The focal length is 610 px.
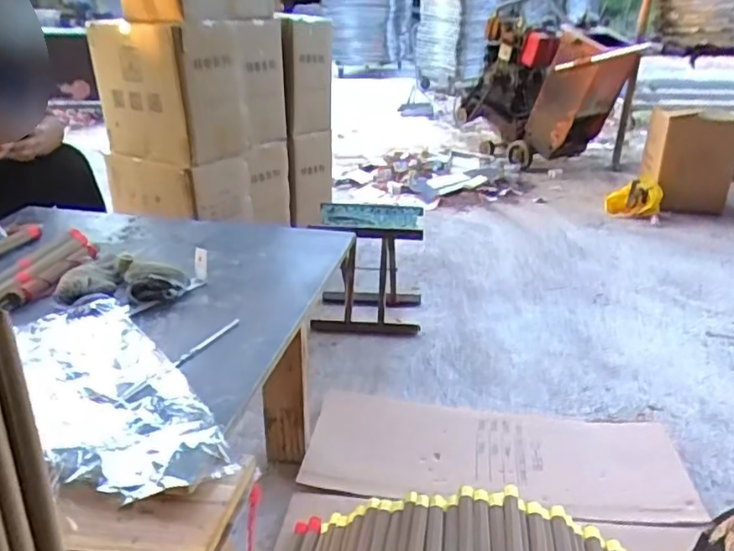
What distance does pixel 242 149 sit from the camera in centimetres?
203.6

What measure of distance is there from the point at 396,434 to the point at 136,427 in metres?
0.727

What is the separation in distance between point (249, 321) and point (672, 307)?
1.477 meters

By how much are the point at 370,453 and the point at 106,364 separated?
62.7 centimetres

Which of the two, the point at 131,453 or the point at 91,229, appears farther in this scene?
the point at 91,229

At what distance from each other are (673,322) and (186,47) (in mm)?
1677

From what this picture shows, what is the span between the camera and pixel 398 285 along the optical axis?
1945mm

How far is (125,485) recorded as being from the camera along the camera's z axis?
516 millimetres

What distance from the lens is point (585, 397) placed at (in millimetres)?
1403

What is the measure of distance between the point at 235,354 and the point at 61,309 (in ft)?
0.845

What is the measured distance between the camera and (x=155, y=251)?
40.72 inches

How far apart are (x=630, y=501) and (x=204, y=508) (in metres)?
0.852

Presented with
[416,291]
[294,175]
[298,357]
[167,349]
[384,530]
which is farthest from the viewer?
[294,175]

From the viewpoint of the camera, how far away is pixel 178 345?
75.5 centimetres

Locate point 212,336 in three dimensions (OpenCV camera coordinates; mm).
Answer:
(-195, 77, 772)

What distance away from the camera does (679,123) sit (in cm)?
252.1

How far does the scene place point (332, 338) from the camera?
1645 millimetres

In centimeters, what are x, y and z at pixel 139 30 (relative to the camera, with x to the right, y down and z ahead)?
(-68.8, -74.2, 184.9)

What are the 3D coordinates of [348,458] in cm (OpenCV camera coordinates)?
(-3.6, 34.6, 115.6)

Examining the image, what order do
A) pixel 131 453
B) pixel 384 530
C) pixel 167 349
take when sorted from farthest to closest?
pixel 384 530 > pixel 167 349 > pixel 131 453

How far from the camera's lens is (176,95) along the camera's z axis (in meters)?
1.852

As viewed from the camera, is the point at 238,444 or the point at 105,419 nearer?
the point at 105,419

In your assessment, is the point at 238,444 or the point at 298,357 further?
the point at 238,444
